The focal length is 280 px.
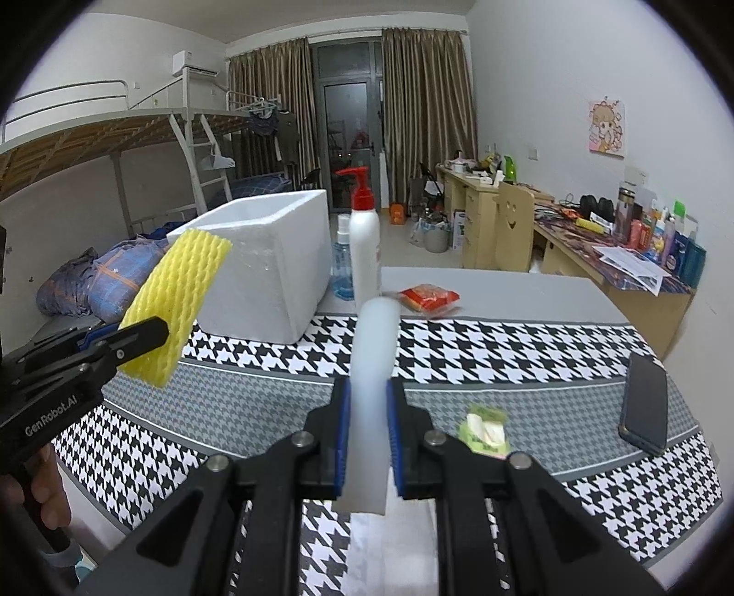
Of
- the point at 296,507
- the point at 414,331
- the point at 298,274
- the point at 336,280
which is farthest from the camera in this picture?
the point at 336,280

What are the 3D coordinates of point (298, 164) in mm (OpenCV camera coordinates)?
(-936, -2007, 3360)

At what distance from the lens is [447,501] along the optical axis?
2.07 inches

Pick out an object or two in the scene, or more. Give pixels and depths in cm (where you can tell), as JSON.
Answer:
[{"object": "small green-and-pink packet", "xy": [484, 429], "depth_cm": 19.8}, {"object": "pump bottle", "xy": [365, 238], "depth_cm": 32.3}, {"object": "bench", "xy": [528, 349], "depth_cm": 31.6}, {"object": "dark phone", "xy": [645, 401]}, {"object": "white foam sheet", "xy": [376, 349], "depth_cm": 13.1}]

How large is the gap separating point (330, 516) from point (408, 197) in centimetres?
372.5

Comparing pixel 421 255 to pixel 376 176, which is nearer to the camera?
pixel 421 255

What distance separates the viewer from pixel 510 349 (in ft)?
1.044

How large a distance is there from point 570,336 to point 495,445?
0.806 ft

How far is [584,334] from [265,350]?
455 mm

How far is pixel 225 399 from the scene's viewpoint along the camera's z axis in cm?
27.3

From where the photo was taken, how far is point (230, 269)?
0.970 feet

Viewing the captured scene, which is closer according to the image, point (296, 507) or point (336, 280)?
point (296, 507)

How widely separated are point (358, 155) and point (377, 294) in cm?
375.8

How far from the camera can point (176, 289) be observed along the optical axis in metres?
0.150

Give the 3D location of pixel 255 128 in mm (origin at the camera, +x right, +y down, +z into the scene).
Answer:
(-1159, -1900, 2284)

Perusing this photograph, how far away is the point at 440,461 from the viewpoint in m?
0.069

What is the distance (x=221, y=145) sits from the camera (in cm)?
301.9

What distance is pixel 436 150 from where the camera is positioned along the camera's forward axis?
3139mm
